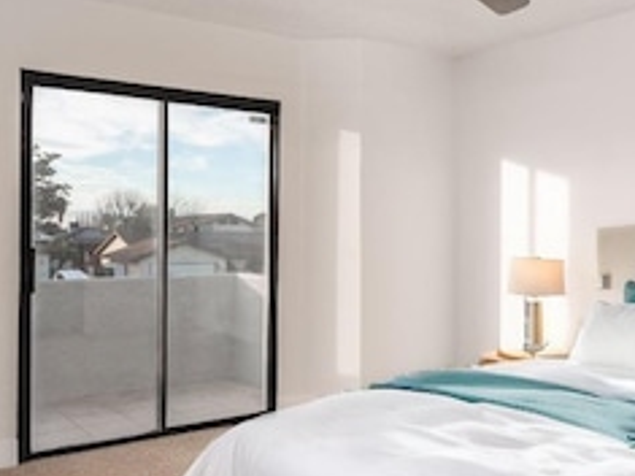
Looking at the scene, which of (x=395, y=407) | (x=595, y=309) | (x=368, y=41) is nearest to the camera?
(x=395, y=407)

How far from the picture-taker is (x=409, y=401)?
2791 millimetres

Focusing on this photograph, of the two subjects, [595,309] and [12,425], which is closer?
[595,309]

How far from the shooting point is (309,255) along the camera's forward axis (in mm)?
5261

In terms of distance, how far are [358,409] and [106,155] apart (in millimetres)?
2624

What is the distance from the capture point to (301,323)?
5.25m

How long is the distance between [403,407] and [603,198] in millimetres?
2344

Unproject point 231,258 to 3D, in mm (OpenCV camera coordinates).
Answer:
(-527, 129, 5132)

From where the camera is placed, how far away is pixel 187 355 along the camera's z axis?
502 cm

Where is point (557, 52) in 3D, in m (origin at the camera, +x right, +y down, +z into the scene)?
(1.51, -1.15, 4.73)

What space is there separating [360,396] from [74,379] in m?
2.37

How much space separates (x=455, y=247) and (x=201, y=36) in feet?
7.36

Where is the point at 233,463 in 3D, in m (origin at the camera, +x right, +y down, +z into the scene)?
(-0.25, 0.71, 2.53)

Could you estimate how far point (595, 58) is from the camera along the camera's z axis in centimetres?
448

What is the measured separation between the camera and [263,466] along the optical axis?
2.38m

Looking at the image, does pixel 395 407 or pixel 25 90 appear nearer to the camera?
pixel 395 407

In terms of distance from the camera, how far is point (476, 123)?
17.7ft

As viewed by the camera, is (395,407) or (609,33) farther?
(609,33)

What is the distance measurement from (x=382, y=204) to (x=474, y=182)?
69cm

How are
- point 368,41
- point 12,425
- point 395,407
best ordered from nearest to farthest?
point 395,407, point 12,425, point 368,41

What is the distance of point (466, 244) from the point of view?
5.47 metres

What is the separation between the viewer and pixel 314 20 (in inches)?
187

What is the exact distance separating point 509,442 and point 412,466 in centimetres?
41
